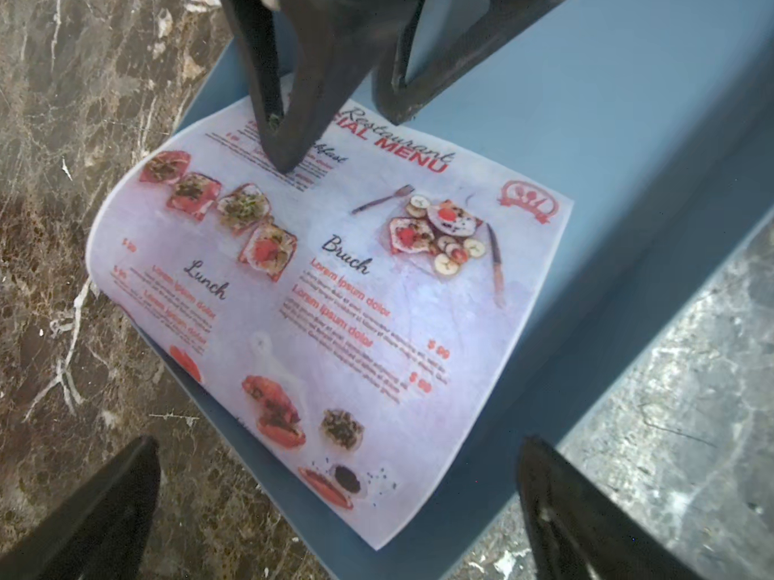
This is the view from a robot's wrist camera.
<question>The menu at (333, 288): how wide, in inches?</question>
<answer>5.4 in</answer>
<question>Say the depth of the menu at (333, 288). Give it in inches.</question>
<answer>4.6 in</answer>
